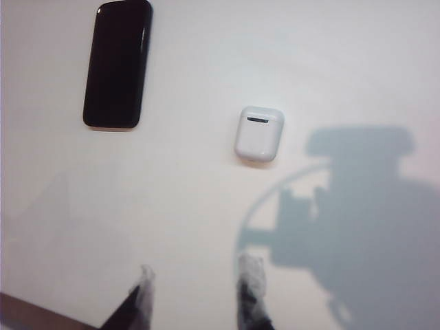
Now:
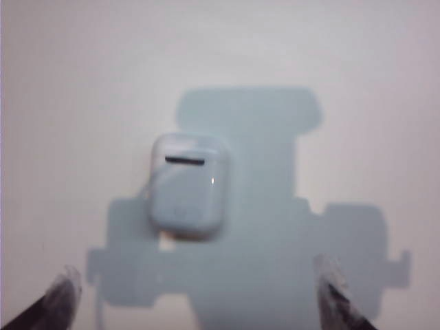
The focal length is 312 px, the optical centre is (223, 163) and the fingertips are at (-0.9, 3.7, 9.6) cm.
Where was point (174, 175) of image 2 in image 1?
[251, 127]
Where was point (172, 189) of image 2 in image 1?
[249, 134]
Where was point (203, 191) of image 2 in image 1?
[265, 137]
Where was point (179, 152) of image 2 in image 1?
[255, 115]
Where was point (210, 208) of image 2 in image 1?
[267, 147]
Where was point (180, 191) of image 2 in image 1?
[252, 136]
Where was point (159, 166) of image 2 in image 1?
[243, 122]
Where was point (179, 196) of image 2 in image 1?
[251, 139]
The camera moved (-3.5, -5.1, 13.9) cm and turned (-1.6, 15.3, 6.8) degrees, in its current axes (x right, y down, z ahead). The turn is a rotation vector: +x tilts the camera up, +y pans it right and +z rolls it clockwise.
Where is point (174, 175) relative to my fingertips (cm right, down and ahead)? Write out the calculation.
In image 1: (251, 127)
Lens distortion: small
With the camera's turn undone = (251, 127) rotated by (1.6, -15.3, -6.8) degrees = (162, 119)
Disparity in y = 119 - 175 = -56 px
Pixels from centre = 119 - 163 = -44 px
Depth = (focal length · move down - pixels from centre · move ahead) / disparity = (312 · (-5.1) - (-44) · 13.9) / (-56) = (-1591.2 - (-611.6)) / (-56) = -979.6 / (-56) = 17.5 cm
Right of the camera = (x - centre x) · depth / focal length = (174 - 223) · 17.5 / 312 = -2.7 cm
Down from the camera = (y - centre y) · depth / focal length = (175 - 163) · 17.5 / 312 = 0.7 cm
From the fingertips = (right, down, depth) - fingertips = (-2.7, 0.7, 17.5) - (-0.9, 3.7, 9.6) = (-1.8, -3.0, 7.9) cm
Would closing now pinch that exact spot? no
